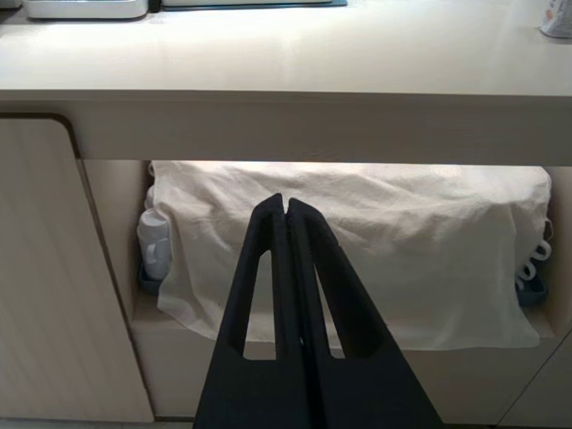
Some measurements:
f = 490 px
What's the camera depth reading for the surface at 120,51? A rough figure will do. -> About 25 inches.
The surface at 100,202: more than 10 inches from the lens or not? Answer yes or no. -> Yes.
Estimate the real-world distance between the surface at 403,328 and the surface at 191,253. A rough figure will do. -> About 16 inches.
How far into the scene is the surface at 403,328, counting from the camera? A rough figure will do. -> About 36 inches.
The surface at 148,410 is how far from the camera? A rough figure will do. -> About 42 inches.
